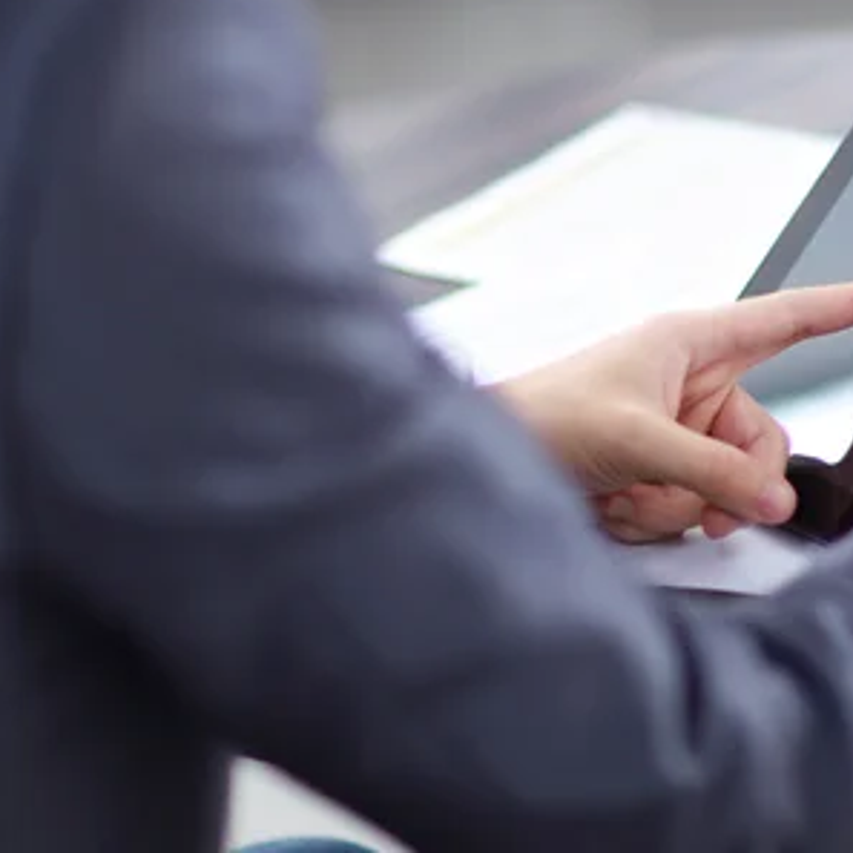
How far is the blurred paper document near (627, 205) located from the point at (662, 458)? 1.2 feet
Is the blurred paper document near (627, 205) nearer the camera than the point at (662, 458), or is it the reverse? the point at (662, 458)
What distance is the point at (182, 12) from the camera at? 4.3 feet
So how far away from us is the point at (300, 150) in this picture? 4.3 feet
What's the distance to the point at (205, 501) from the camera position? 4.3 feet
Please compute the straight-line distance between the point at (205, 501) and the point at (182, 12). 0.5 feet
